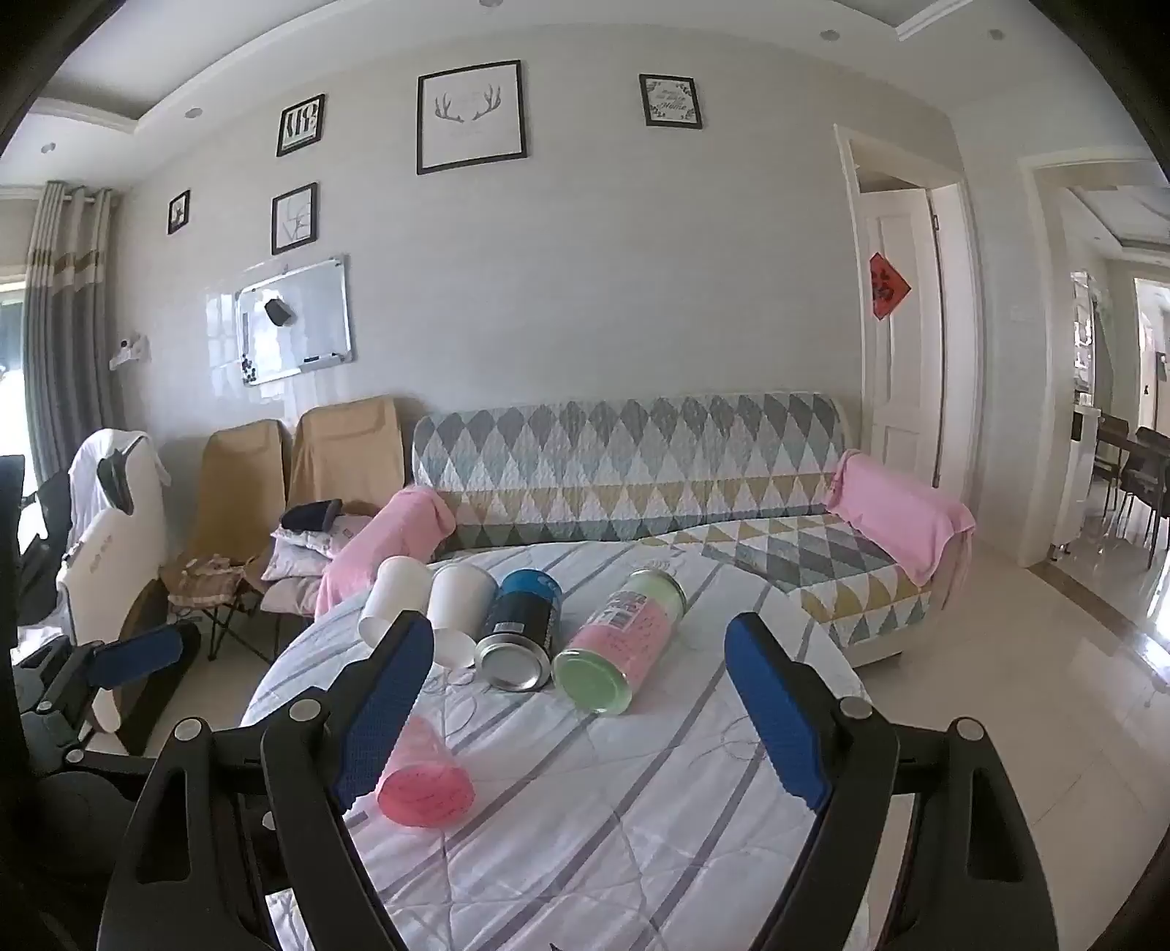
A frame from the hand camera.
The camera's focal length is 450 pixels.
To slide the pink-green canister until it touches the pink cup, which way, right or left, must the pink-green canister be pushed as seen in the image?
Left.
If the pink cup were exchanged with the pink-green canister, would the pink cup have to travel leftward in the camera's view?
No.
